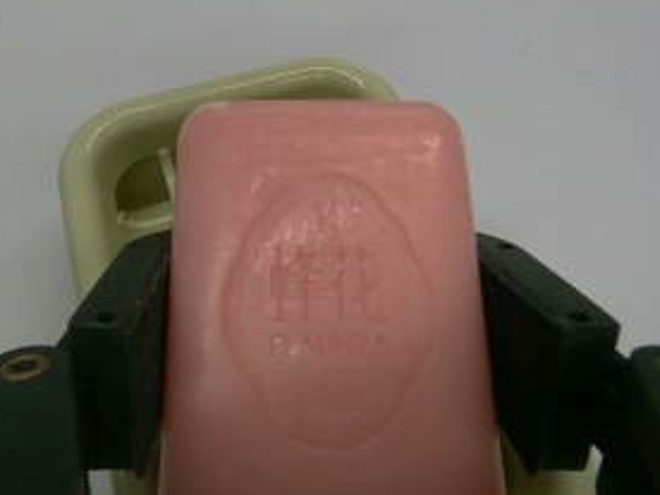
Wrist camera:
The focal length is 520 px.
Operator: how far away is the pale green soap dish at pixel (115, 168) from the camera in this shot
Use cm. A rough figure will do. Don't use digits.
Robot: Twelve centimetres.
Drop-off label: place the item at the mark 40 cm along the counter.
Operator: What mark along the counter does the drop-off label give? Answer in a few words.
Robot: 40 cm
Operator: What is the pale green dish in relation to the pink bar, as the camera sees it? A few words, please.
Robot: Under the pink bar
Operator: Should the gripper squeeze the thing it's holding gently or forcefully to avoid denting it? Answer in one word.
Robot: Gently
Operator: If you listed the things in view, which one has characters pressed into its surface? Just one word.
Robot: Soap
